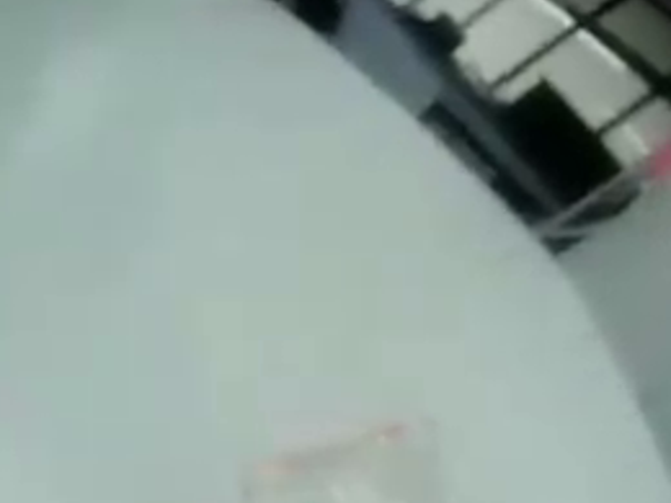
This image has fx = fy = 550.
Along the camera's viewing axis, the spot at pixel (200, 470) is 114 mm out.
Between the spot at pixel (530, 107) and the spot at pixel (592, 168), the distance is 506 mm.
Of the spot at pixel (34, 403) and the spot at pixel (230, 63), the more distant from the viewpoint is the spot at pixel (230, 63).
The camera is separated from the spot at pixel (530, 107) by 2759 mm.
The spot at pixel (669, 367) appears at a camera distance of 2151 mm.
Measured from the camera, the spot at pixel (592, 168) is 2481 mm away.
